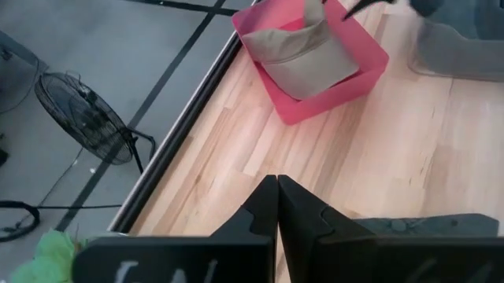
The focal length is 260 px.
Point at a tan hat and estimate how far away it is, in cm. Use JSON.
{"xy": [305, 59], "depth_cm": 43.1}
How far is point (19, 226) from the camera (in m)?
1.440
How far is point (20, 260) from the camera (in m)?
1.364
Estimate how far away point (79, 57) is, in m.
2.099
